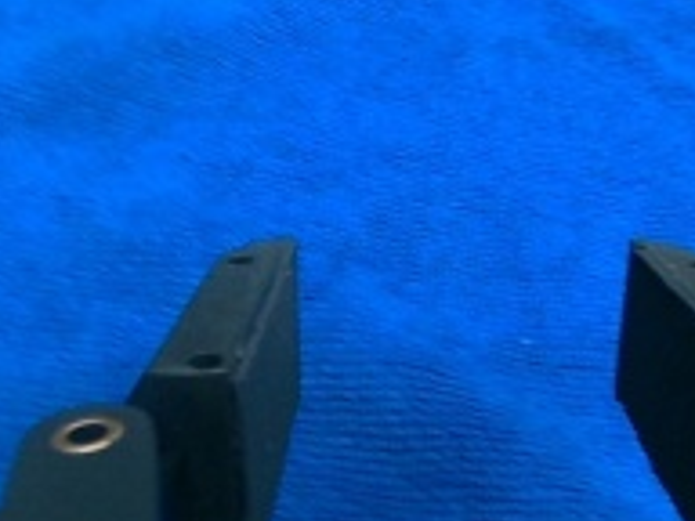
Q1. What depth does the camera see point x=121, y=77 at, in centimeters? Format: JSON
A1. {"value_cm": 18.5}

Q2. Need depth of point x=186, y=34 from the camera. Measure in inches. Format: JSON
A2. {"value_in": 7.7}

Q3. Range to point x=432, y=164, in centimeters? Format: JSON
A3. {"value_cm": 18.3}

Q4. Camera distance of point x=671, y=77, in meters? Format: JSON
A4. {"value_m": 0.214}

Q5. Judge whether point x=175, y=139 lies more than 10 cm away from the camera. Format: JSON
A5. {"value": true}

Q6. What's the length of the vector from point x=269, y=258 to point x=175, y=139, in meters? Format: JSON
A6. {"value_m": 0.090}

